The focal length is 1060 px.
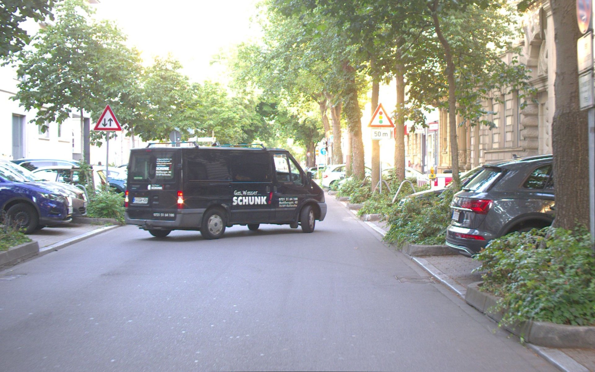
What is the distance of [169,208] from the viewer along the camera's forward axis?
874 inches

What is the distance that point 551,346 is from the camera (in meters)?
8.93

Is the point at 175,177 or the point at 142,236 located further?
the point at 142,236

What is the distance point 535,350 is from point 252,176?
1415cm

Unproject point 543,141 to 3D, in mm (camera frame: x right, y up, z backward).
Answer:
(8756, 1435, -37447)

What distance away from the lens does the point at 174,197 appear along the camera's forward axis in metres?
22.0

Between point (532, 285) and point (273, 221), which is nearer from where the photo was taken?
point (532, 285)

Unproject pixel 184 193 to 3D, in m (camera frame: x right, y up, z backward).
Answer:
(-2.31, -0.23, -21.99)

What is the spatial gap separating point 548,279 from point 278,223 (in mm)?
14314

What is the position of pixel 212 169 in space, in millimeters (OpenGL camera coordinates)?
(-1742, 265, -22155)

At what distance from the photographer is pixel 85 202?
26.1 m

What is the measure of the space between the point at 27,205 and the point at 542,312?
15500mm

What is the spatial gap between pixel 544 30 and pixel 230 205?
17597 millimetres

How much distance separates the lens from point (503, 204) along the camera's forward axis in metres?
13.5

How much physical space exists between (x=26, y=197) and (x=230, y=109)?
56976 mm

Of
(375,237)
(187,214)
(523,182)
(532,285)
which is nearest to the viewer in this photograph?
(532,285)

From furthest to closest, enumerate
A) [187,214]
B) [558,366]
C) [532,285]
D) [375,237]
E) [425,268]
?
[375,237] → [187,214] → [425,268] → [532,285] → [558,366]

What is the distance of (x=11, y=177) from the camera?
22.9 metres

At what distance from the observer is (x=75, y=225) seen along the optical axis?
26770 mm

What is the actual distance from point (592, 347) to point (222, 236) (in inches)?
559

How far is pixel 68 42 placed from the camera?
89.0 ft

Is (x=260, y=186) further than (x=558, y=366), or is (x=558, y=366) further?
(x=260, y=186)

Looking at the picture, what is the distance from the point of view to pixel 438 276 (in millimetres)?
15617
